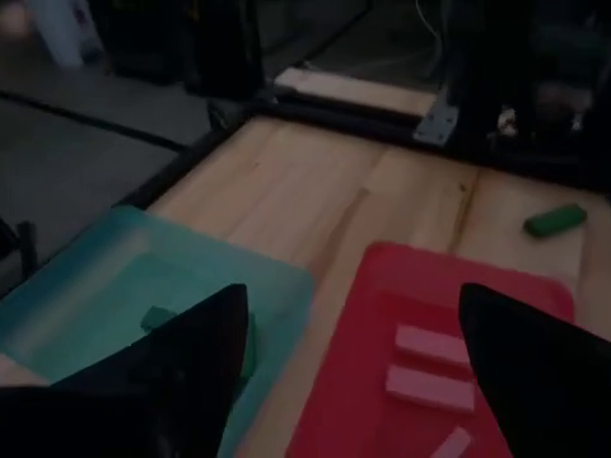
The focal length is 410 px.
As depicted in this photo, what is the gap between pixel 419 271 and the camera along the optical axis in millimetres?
461

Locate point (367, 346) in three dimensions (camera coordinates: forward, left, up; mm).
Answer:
(402, -61, -116)

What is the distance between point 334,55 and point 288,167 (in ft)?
8.324

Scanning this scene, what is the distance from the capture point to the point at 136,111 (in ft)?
8.416

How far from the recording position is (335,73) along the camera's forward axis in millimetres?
2697

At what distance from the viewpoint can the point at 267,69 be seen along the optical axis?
2.809 metres

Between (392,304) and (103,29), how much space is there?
3.035 m

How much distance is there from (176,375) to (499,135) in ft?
2.051

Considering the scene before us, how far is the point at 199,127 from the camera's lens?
7.839 ft

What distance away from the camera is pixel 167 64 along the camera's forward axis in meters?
2.717

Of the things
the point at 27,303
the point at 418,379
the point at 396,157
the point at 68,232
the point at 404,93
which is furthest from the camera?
the point at 68,232

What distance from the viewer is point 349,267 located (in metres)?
0.480

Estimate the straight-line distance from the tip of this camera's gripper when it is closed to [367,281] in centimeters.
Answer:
35.3

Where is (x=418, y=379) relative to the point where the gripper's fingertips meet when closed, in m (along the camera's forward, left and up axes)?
(0.257, -0.088, -0.115)

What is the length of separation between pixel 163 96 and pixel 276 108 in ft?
7.375

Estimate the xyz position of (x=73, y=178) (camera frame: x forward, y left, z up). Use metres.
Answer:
(2.113, 1.176, 0.255)

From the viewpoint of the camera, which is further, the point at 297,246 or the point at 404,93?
the point at 404,93

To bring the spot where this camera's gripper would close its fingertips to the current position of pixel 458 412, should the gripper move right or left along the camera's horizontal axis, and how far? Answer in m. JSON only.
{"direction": "right", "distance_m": 0.121}

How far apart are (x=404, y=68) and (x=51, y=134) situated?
2207 millimetres

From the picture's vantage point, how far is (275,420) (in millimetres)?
361

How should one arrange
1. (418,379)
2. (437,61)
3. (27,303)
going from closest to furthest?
(418,379) → (27,303) → (437,61)

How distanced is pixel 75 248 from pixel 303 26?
3312mm

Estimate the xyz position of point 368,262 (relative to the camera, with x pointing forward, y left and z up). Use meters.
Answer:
(0.474, -0.073, -0.039)

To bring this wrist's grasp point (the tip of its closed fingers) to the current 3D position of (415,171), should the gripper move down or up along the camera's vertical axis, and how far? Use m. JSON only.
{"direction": "up", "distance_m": 0.106}

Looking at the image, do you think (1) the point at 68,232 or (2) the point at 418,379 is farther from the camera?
(1) the point at 68,232

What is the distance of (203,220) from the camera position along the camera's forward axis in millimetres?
554
